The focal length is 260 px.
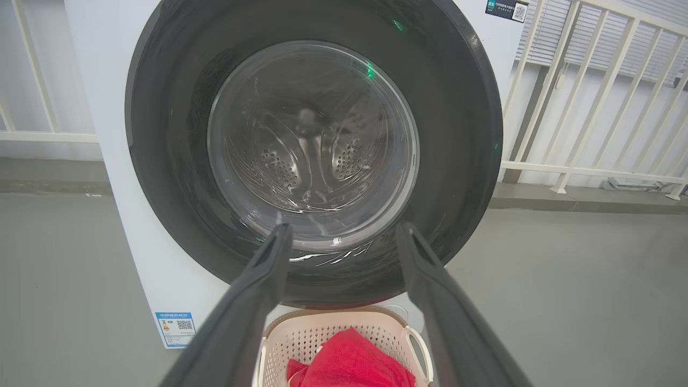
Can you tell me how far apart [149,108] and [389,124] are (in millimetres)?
312

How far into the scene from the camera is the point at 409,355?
0.477m

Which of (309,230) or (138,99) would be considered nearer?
(138,99)

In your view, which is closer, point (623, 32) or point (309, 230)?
point (309, 230)

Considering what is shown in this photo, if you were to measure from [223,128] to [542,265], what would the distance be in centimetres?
115.2

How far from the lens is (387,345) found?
52.6cm

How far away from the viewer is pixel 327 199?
45.3 centimetres

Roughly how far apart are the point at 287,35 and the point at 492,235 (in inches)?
45.48

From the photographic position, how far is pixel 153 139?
0.324 meters

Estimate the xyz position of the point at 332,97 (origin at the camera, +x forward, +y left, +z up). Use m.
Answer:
(0.376, 0.016, 0.128)

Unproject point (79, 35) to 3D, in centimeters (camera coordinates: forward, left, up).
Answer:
(28.7, 31.2, 17.8)

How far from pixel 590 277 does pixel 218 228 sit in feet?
4.049

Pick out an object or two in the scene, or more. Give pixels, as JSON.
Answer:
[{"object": "glass", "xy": [311, 145]}]

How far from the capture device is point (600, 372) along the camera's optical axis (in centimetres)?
57.9

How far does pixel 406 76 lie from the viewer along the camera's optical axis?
331 mm

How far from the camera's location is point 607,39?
1140mm

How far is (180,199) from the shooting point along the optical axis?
0.363 m

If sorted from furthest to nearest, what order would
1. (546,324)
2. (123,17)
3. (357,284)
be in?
(546,324), (357,284), (123,17)
